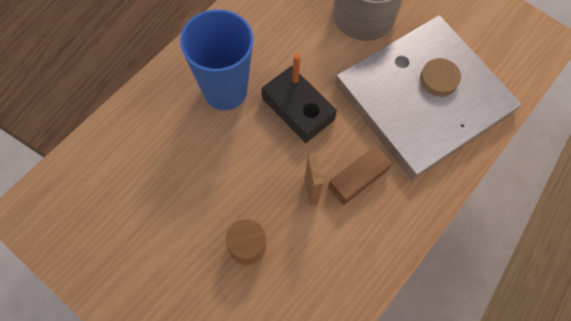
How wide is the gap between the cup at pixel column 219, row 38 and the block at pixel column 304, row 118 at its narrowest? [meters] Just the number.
0.017

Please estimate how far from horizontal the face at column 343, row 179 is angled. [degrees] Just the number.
0

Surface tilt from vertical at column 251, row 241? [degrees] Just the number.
90

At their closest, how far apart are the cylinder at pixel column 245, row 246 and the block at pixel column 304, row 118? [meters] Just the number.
0.126

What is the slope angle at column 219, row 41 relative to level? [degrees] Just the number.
84

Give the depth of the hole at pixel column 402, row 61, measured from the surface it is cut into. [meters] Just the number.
0.011

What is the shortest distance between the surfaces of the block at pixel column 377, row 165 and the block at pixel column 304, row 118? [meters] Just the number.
0.061

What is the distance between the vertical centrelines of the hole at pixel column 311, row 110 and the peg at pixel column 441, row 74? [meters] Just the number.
0.171

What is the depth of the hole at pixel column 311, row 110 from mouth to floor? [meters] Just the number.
0.027

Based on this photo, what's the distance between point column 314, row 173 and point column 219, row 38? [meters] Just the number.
0.206

